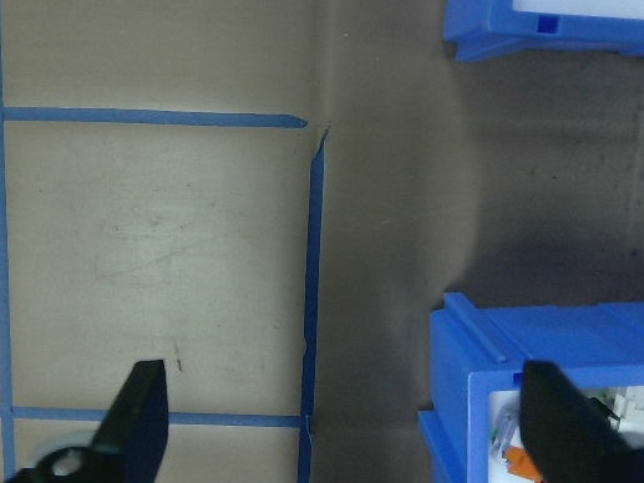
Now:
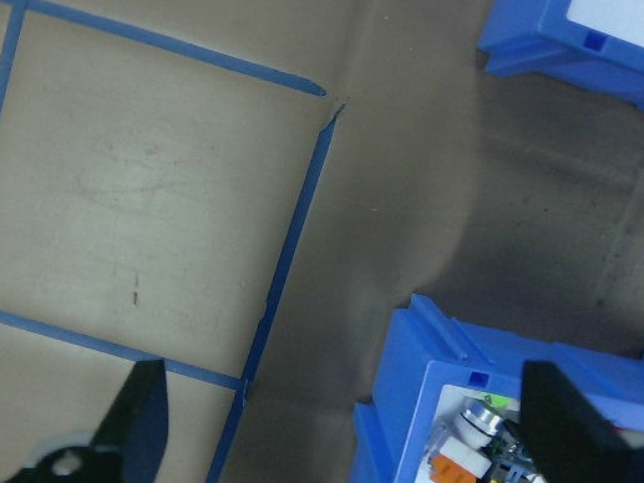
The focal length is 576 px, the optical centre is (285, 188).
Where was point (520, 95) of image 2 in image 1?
[498, 73]
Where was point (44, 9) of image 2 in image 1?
[20, 116]
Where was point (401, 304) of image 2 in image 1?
[436, 305]
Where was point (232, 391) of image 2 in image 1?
[295, 429]
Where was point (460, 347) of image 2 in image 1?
[497, 349]
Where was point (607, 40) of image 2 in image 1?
[560, 20]
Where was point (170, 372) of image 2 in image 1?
[231, 426]
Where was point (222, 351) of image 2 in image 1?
[275, 394]
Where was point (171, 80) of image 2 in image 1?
[156, 150]
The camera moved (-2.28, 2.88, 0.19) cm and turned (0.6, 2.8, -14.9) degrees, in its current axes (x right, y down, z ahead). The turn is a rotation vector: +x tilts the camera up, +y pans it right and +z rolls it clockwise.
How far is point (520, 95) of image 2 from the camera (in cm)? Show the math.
Match in image 1: (498, 73)
Lens distortion: small
Corrected for the turn = (498, 73) rotated by (-0.6, -2.8, 14.9) degrees = (488, 135)
Disparity in y = 135 - 95 = 40 px
Pixels from centre = 135 - 188 = -53 px
Depth = (focal length * move down - pixels from centre * move ahead) / disparity = (576 * 2.88 - (-53) * 0.19) / 40 = (1658.88 - (-10.07)) / 40 = 1668.95 / 40 = 41.7 cm
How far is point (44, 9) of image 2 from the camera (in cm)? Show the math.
Match in image 1: (20, 116)
Lens distortion: small
Corrected for the turn = (20, 116) rotated by (-0.6, -2.8, 14.9) degrees = (13, 50)
Disparity in y = 50 - 9 = 41 px
Pixels from centre = 50 - 188 = -138 px
Depth = (focal length * move down - pixels from centre * move ahead) / disparity = (576 * 2.88 - (-138) * 0.19) / 41 = (1658.88 - (-26.22)) / 41 = 1685.1 / 41 = 41.1 cm
